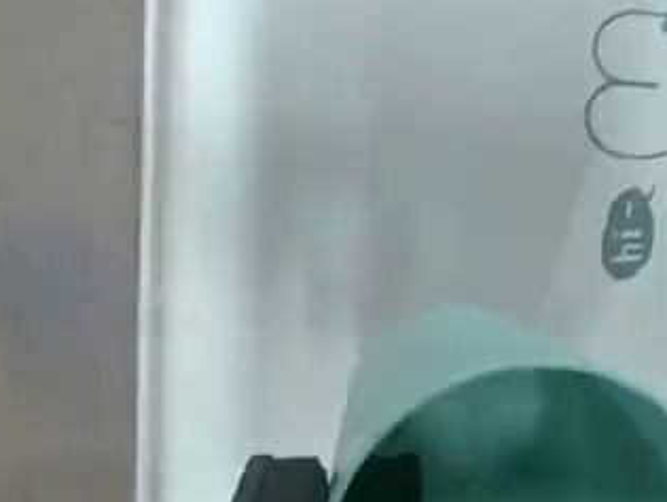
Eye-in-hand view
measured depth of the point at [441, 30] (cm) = 22.3
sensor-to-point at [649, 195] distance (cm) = 23.8
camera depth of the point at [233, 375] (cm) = 24.7
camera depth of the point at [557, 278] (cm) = 24.3
